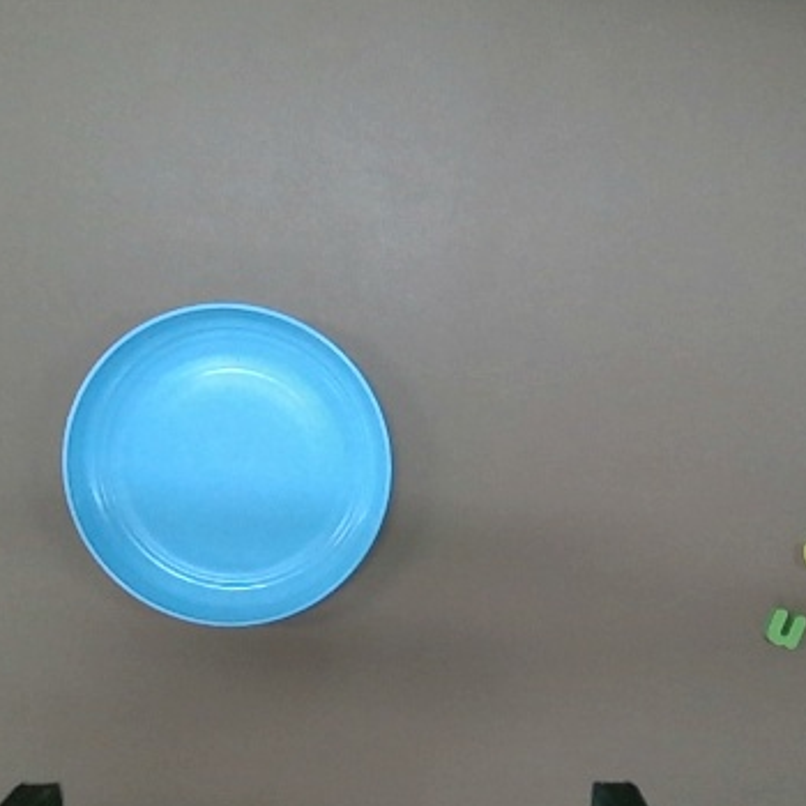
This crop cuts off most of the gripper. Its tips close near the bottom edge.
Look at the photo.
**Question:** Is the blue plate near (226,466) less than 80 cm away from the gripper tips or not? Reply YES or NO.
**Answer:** YES

